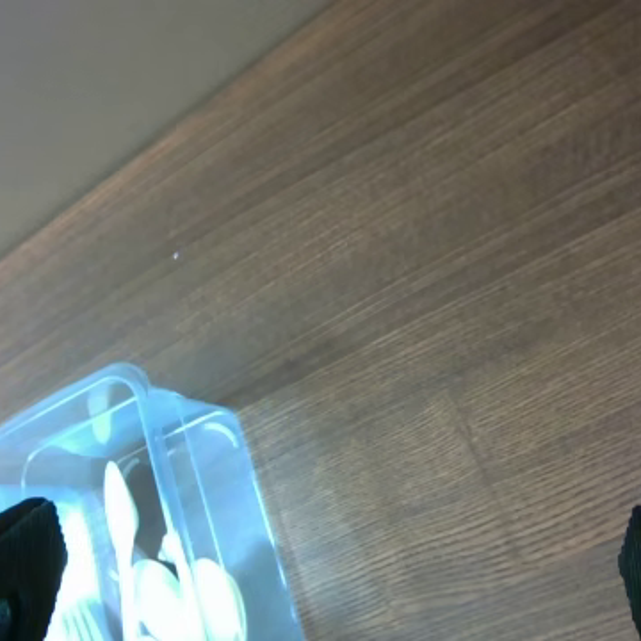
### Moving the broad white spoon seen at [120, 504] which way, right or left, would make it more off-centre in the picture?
left

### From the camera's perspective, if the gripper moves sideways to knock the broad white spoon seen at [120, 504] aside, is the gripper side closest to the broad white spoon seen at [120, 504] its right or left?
left

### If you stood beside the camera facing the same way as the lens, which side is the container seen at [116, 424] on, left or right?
left

